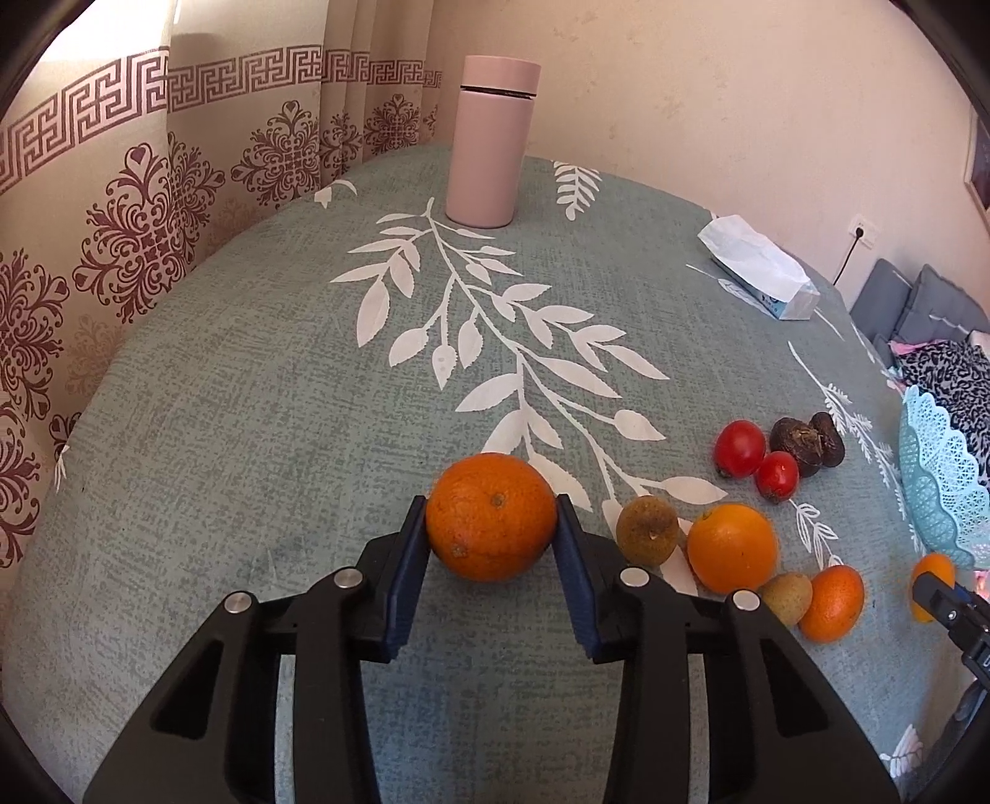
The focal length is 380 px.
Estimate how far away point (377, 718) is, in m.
0.08
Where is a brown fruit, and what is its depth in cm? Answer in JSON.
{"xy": [648, 531], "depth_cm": 12.3}
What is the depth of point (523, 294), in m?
0.24
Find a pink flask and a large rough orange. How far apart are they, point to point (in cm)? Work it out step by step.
Pink flask: at (490, 138), depth ≈ 25.2 cm
Large rough orange: at (490, 494), depth ≈ 10.2 cm
Gap in the image plane ≈ 24.1 cm
Depth gap = 25.2 − 10.2 = 15.0 cm
Total distance = √(gap in the image plane² + depth gap²) = √(24.1² + 15.0²) = 28.4 cm
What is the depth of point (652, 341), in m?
0.23
